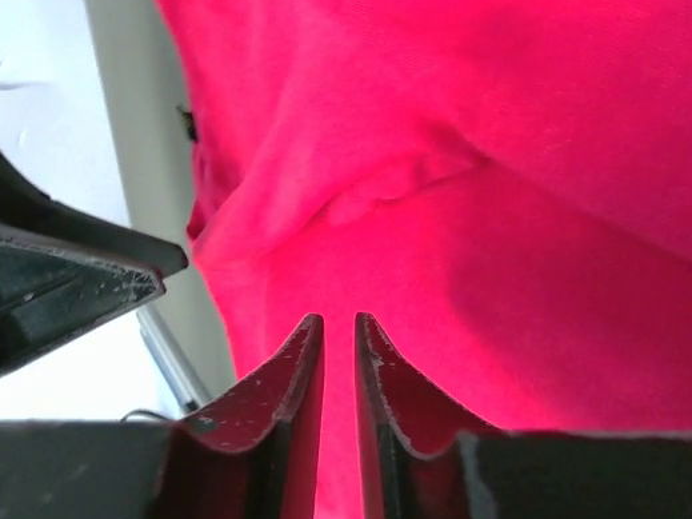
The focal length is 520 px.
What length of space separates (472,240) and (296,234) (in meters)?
0.087

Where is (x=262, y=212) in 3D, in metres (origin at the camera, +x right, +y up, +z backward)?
(-0.030, 0.017, -0.190)

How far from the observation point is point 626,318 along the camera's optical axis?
0.344ft

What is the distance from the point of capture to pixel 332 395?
0.764ft

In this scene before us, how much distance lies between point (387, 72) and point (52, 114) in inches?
20.23

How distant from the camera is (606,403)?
4.53 inches

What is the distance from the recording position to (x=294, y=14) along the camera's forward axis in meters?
0.161

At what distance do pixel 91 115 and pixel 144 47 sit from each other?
0.839ft

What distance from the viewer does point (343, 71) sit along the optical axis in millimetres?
141

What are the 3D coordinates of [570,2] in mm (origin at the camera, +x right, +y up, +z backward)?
(41, 47, -94)

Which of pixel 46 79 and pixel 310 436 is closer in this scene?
pixel 310 436

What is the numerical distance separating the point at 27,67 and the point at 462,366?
1.748 feet

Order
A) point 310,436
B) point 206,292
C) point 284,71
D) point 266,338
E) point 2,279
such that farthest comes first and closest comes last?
point 206,292, point 266,338, point 2,279, point 284,71, point 310,436

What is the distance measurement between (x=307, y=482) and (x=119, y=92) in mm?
425

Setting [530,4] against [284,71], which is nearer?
[530,4]

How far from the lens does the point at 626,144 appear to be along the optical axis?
94mm

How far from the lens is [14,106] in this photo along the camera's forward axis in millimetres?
510

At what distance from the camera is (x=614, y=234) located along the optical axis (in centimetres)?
10.1

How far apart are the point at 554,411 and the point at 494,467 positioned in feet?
0.353

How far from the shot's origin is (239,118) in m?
0.225

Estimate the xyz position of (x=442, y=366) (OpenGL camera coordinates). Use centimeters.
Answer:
(2.9, -3.3, -16.0)

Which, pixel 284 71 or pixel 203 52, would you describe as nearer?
pixel 284 71

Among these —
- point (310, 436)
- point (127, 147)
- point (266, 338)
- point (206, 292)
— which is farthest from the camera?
point (127, 147)
